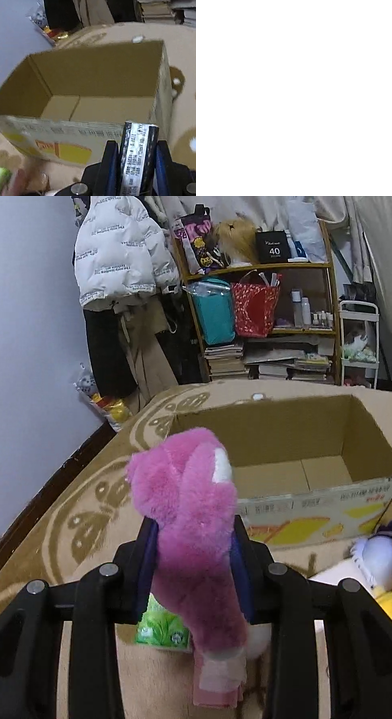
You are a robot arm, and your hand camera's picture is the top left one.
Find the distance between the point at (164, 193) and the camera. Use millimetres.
Its depth is about 78 millimetres.

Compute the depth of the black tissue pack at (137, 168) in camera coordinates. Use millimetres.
About 104 millimetres from the camera.

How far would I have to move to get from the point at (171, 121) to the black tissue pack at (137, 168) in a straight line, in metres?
Close to 0.223 metres.

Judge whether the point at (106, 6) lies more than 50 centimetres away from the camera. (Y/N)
Y.

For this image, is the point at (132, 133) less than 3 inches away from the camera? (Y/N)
N.

